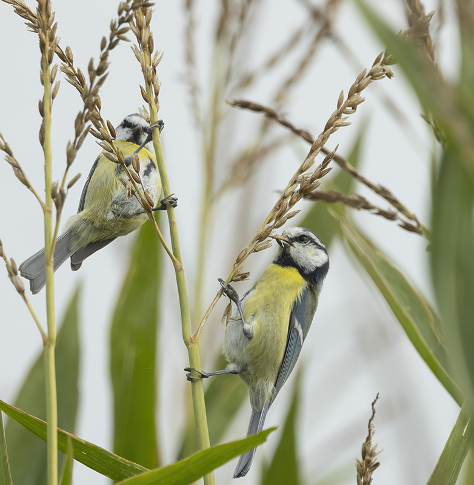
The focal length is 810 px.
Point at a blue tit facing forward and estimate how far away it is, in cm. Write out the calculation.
Position in the image: (274, 323)
Edge pixels: (234, 476), (305, 229)
Apparent span = √((305 − 234)² + (476 − 229)²) = 257 px
Real span ≈ 11.5 cm
Depth = focal length × real span / apparent span = 810 × 11.5 / 257 = 36.2 cm
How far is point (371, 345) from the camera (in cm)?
31.5
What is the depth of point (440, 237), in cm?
20.6
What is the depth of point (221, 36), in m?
0.366
